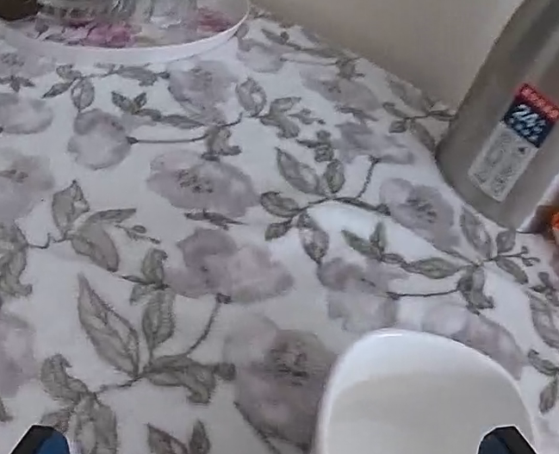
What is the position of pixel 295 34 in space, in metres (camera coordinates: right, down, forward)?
(0.017, -0.208, 0.543)

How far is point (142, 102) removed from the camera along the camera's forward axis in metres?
0.397

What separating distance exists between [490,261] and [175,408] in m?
0.259

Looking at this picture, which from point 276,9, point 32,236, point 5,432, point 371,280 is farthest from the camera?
point 276,9

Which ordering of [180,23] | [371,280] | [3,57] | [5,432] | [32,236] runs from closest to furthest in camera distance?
[5,432], [32,236], [371,280], [3,57], [180,23]

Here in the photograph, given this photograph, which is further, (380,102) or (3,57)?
(380,102)

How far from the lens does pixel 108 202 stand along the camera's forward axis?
0.320 meters

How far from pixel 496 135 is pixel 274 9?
0.312m

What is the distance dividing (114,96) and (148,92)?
1.13 inches

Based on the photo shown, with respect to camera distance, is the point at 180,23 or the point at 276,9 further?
the point at 276,9

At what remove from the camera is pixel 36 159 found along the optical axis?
330mm

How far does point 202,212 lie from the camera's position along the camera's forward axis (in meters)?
0.336

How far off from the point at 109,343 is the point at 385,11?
0.439m

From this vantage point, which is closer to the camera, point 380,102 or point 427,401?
point 427,401

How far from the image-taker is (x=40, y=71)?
0.398m

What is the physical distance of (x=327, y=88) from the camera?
1.574 feet

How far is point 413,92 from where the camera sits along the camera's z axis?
1.714 feet

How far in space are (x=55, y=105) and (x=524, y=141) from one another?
0.354 m

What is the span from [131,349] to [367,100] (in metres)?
0.331

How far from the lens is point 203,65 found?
1.497ft

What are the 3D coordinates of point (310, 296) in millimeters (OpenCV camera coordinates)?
(18, 41, 310)

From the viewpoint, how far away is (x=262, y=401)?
0.258 metres

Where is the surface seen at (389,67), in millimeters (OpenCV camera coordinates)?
(119, -175, 552)
